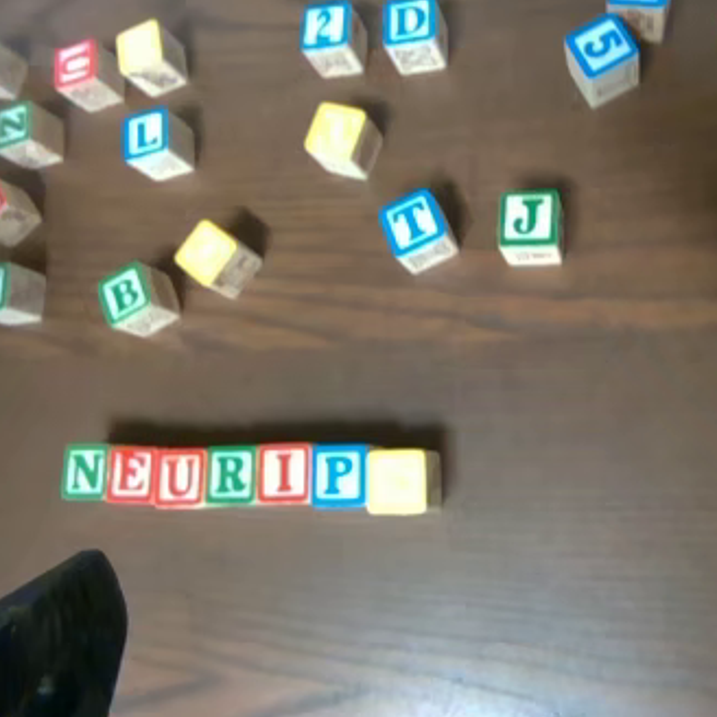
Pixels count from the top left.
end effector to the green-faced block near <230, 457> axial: 24 centimetres
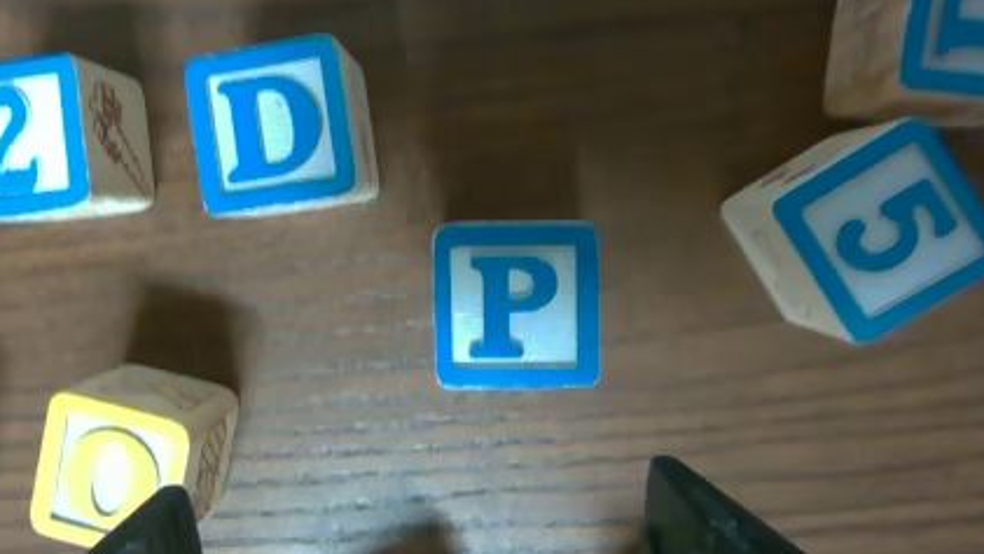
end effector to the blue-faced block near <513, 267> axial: 5 centimetres
